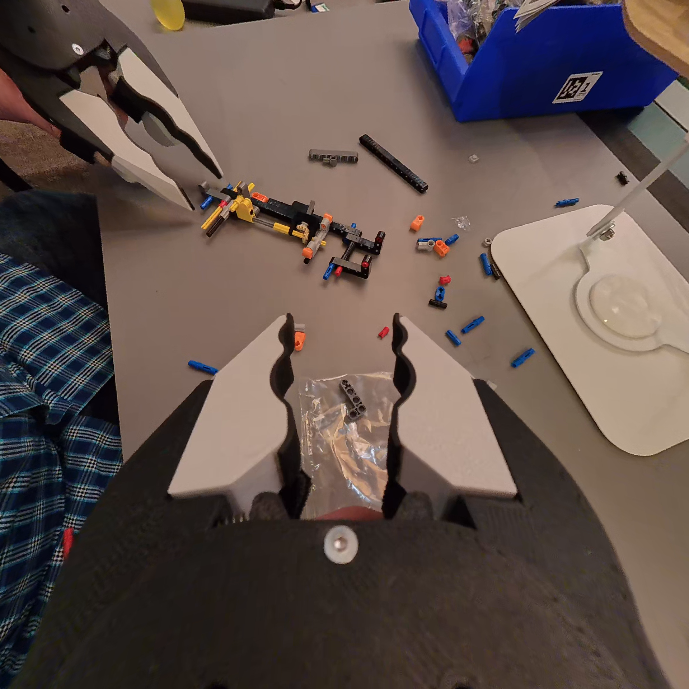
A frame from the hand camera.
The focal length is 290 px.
Prompt: Of pixel (47, 571) and pixel (436, 173), which lies nearer to the camera?
Response: pixel (47, 571)

Prompt: In this picture, how far from the camera is pixel (579, 374) in m? Roughly is fine.
Response: 0.25 m

Prompt: What is the depth value of pixel (529, 255) in m? Roughly is fine.
Response: 0.29 m

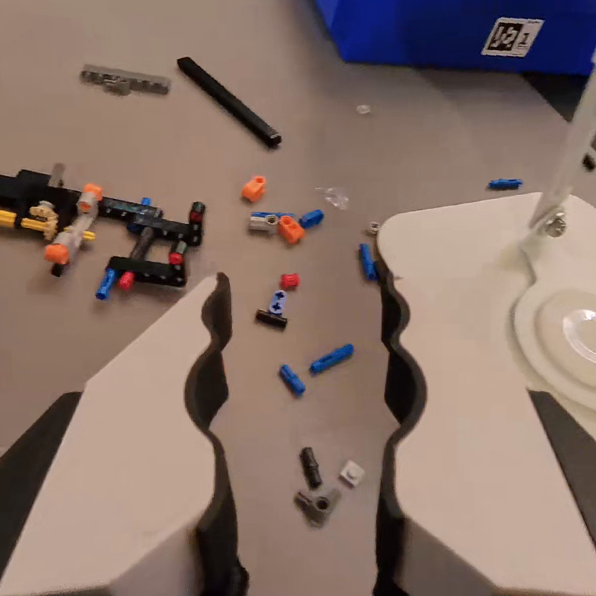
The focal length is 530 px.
Prompt: Of pixel (298, 115) and pixel (220, 585), which lies nearer to the camera?
Response: pixel (220, 585)

Prompt: In this picture, how far from the camera is pixel (211, 139) in m? Roughly is fine.
Response: 0.34 m

Prompt: What is the depth value of pixel (255, 170) in m? Roughly is fine.
Response: 0.33 m

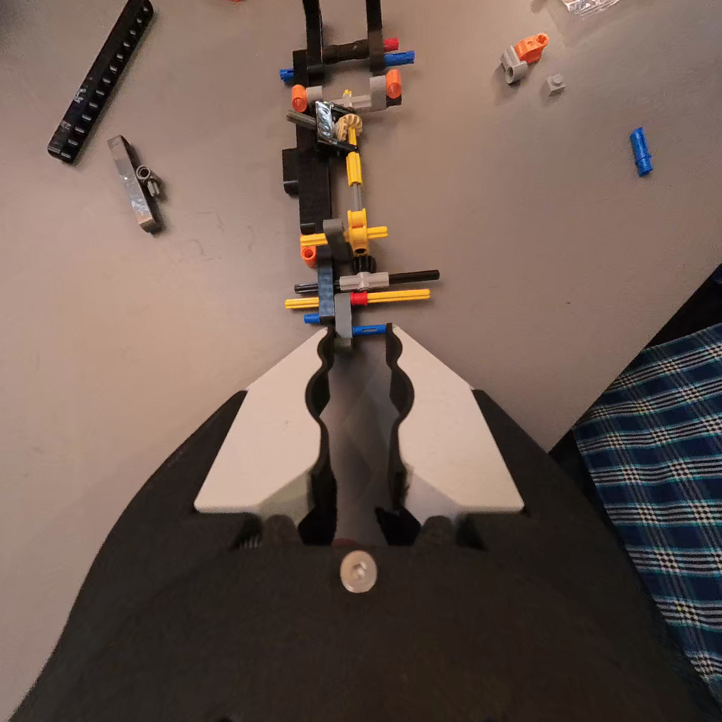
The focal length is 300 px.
Prompt: In this picture, how far from the camera is pixel (10, 546) in m? Roughly is fine.
Response: 0.15 m

Prompt: What is the depth value of pixel (604, 145) in m? Roughly is fine.
Response: 0.16 m

